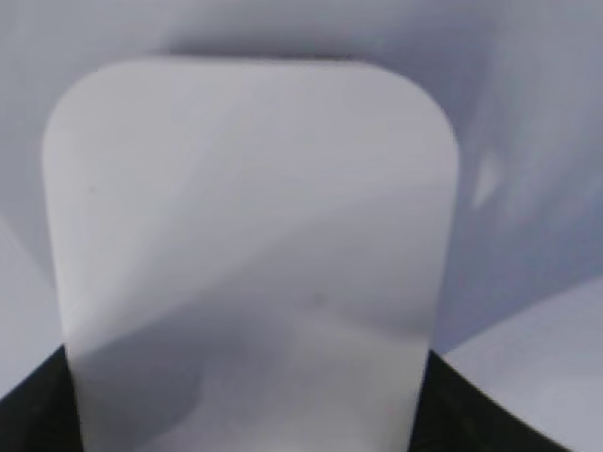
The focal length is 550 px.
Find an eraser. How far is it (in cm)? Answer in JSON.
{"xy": [254, 249], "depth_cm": 8.6}
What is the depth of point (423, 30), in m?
0.104
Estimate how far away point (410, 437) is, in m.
0.101
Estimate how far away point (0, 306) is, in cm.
13.5
